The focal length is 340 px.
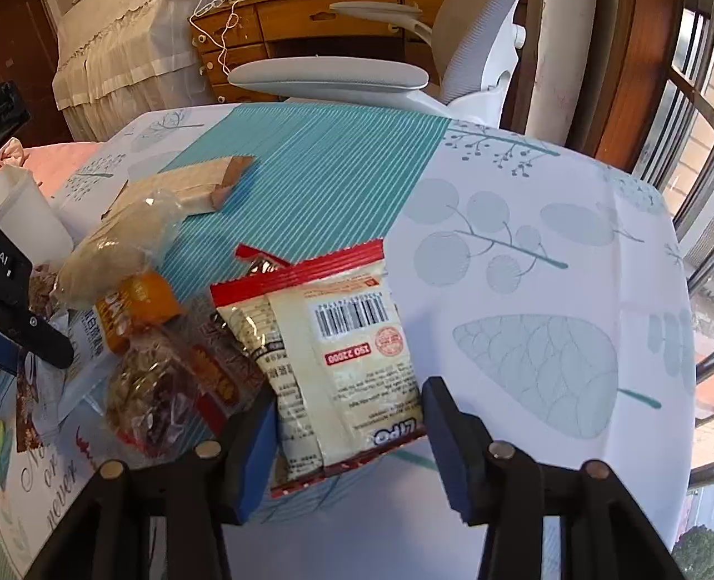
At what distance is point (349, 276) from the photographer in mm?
130

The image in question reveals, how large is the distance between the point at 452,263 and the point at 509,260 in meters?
0.032

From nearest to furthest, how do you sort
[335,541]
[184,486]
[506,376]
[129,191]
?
[184,486] → [335,541] → [506,376] → [129,191]

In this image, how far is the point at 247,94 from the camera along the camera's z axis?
3.657 feet

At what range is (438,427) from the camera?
0.309ft

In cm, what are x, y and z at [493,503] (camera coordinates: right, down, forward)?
(3.1, 4.8, 6.1)

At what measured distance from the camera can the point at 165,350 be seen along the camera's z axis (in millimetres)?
125

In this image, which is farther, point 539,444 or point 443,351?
point 443,351

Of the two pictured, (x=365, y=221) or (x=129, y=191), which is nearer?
(x=365, y=221)

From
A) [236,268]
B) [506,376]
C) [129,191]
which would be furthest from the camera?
[129,191]

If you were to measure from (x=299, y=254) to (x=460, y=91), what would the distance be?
369mm

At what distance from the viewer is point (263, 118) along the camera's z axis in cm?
29.6

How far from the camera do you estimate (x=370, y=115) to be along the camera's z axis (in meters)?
0.271

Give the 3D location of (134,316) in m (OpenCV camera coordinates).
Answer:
(-0.115, 0.013, 0.149)

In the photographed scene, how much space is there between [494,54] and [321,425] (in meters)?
0.492

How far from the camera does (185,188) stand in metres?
0.218

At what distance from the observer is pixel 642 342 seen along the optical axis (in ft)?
0.435

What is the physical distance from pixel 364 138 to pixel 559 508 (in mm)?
261

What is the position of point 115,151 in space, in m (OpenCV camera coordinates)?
(-0.313, -0.182, 0.334)

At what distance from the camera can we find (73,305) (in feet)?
0.497

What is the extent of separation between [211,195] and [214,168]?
39 millimetres

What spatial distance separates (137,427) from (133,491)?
60 mm
